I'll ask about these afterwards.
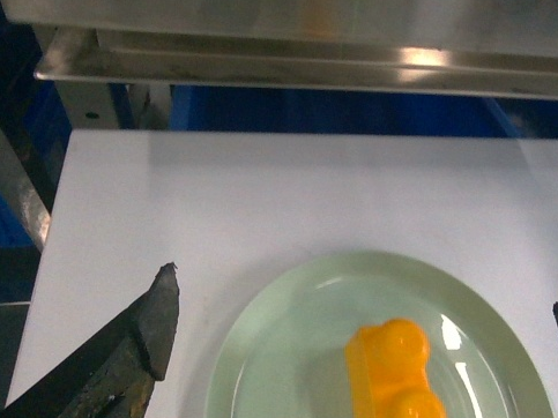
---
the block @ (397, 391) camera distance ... 203 mm.
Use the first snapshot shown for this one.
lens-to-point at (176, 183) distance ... 324 mm.
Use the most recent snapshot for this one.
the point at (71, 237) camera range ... 297 mm.
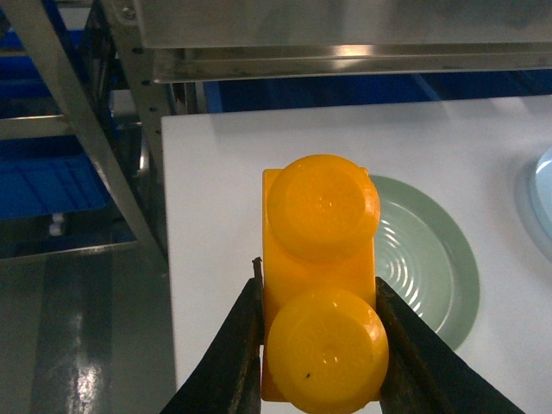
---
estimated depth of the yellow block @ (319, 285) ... 86 mm.
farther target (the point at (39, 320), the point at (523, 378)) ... The point at (39, 320).
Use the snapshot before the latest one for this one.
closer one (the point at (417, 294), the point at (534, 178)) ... The point at (417, 294).
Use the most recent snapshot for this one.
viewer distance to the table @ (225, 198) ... 342 mm.
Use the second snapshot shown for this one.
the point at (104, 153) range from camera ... 529 mm.
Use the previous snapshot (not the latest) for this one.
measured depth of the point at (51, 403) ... 71 mm.
